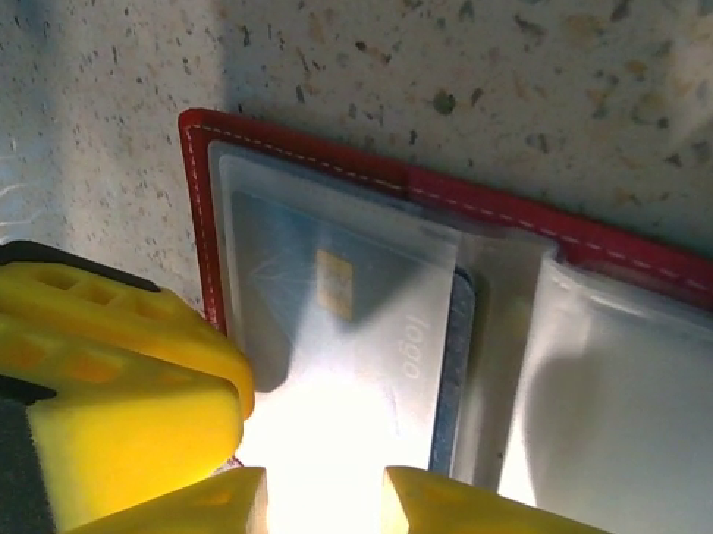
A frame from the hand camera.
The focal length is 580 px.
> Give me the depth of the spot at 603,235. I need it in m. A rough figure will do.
0.07 meters
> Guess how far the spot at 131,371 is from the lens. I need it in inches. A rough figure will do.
4 inches
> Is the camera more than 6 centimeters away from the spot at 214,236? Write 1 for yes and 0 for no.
1
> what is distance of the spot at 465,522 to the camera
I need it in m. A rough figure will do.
0.07 meters
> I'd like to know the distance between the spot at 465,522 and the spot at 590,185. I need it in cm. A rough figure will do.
4 centimeters
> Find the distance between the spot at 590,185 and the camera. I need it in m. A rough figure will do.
0.07 meters
